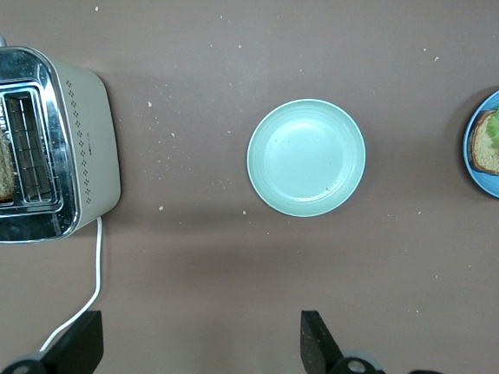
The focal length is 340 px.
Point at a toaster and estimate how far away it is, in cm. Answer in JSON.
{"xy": [39, 143], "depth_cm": 43.4}
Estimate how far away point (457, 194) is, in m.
0.588
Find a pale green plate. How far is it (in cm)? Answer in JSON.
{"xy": [306, 157], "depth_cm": 58.1}
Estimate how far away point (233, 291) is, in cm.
63.7
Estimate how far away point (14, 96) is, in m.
0.414
